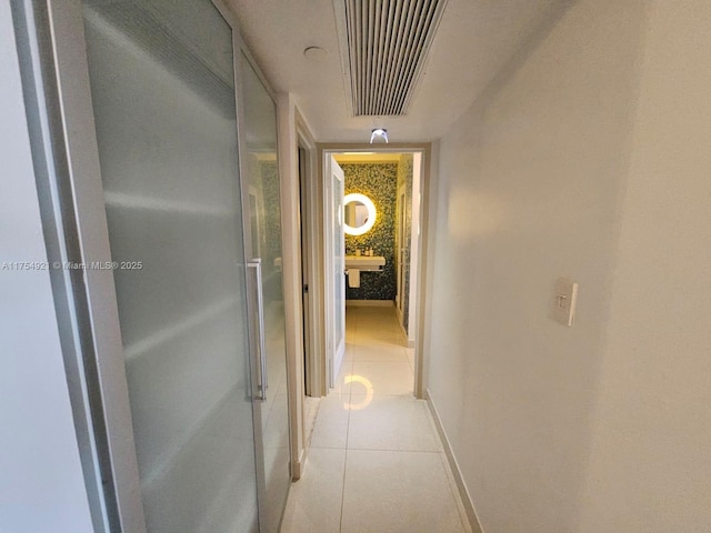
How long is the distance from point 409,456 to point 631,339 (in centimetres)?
167

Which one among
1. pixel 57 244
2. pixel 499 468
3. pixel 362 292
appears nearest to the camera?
pixel 57 244

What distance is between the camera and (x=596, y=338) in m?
0.73

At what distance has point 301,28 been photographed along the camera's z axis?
37.3 inches

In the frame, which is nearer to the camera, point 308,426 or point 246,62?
point 246,62

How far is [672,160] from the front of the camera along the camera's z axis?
0.55m

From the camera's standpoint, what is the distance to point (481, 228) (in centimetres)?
143

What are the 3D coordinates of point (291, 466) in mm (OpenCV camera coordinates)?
(-371, 1166, 1679)

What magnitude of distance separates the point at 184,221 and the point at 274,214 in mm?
705

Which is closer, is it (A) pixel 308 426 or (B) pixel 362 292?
(A) pixel 308 426

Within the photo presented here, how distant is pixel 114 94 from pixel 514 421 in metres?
1.46

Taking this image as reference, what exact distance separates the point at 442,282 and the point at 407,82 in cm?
129

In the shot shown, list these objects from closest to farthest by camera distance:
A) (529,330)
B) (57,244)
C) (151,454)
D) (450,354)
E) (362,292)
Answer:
(57,244) → (151,454) → (529,330) → (450,354) → (362,292)

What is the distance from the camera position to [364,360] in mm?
3168

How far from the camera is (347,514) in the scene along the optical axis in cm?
151

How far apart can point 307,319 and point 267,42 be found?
5.84 ft

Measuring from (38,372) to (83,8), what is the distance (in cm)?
52

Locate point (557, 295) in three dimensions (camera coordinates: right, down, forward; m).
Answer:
(0.61, 0.09, 0.87)

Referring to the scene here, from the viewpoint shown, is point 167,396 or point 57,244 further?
point 167,396

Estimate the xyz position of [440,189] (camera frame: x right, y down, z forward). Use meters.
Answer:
(0.64, -0.58, 2.19)

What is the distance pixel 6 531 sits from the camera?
42 centimetres

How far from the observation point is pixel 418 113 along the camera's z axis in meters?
1.71

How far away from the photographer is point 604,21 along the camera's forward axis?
0.71 m
